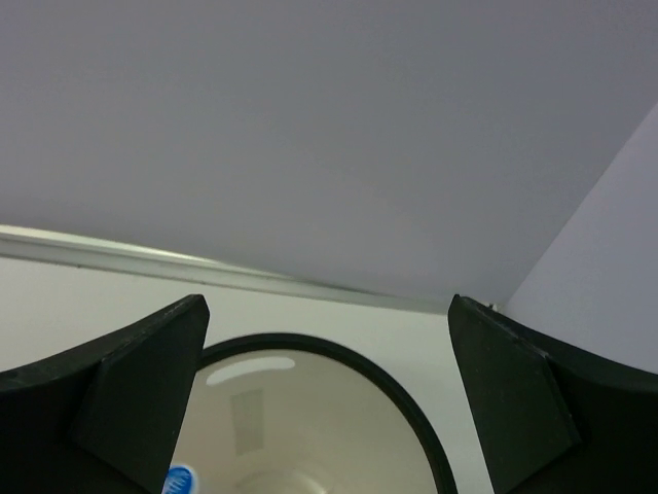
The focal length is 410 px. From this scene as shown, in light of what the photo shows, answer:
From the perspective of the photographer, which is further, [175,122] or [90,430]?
[175,122]

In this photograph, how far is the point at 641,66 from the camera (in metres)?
0.35

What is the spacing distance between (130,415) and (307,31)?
35.1 centimetres

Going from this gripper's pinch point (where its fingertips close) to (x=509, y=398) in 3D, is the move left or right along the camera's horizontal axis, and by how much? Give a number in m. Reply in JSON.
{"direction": "right", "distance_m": 0.045}

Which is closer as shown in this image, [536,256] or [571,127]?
[571,127]

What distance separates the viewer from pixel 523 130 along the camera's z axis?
406 mm

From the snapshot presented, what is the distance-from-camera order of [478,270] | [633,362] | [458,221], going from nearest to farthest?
[633,362], [458,221], [478,270]

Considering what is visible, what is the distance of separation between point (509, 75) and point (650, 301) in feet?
0.78

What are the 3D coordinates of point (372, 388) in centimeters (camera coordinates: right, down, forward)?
(3.0, 9.1, 25.8)

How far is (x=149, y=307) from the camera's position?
1.779 feet

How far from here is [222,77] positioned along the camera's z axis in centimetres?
39.7

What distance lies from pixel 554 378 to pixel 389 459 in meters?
0.20

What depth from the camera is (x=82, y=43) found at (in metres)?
0.39

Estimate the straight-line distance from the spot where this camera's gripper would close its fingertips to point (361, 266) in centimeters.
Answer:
44.0

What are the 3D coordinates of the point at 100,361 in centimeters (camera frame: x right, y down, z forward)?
(-4.7, 2.4, 8.4)

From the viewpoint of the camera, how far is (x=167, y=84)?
0.41m

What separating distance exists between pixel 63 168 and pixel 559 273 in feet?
2.06

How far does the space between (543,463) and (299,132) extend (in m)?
0.40

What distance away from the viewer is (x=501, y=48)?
1.155 feet

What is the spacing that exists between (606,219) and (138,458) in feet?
1.56

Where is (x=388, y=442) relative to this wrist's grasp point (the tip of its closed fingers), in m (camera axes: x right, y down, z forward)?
(0.040, 0.103, 0.105)

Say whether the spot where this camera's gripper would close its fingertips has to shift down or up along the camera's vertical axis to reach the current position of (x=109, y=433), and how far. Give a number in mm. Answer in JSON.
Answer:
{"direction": "down", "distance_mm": 20}

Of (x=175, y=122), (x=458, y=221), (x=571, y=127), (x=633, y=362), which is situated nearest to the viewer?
(x=633, y=362)

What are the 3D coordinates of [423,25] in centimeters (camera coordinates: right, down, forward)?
(8.4, -18.9, 34.5)

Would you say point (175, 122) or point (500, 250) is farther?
point (500, 250)

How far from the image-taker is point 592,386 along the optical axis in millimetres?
66

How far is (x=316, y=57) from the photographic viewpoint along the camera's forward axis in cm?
37.4
